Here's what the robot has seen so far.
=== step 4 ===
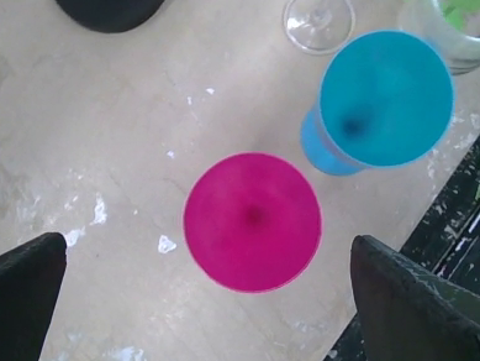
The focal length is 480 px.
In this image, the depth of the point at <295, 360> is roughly 44.7 centimetres.
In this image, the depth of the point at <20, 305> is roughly 11.7 centimetres.
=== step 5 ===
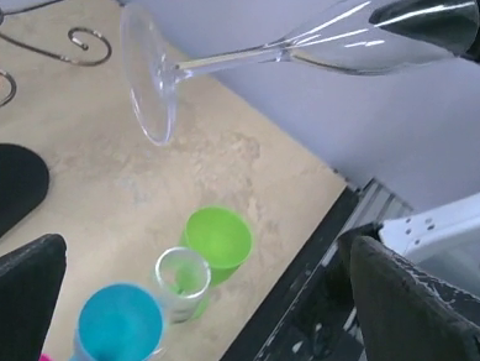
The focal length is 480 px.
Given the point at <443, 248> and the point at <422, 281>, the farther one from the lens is the point at <443, 248>.
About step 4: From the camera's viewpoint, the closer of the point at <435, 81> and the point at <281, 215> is the point at <435, 81>.
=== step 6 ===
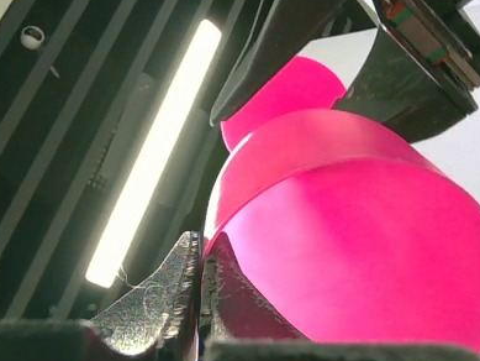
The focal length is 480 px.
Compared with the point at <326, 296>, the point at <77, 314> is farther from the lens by 147.1 centimetres.
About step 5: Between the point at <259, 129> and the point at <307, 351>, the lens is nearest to the point at <307, 351>.
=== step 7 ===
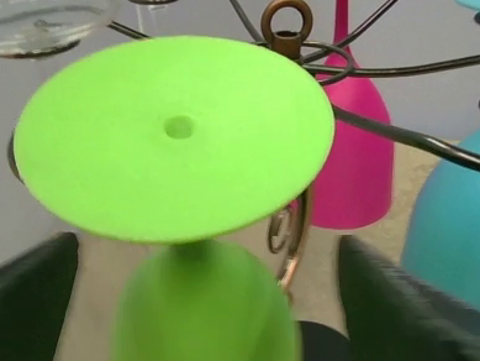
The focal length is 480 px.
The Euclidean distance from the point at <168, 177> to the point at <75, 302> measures 47.5 centimetres.
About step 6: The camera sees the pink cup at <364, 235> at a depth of 17.9 centimetres.
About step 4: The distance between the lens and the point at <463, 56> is 29.4 centimetres.
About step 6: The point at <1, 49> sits 151.8 centimetres from the camera.
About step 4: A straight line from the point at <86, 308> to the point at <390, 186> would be 30.9 centimetres long.
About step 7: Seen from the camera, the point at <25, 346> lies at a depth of 10.9 centimetres.
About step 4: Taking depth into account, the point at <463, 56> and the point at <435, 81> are 2.2 centimetres apart.
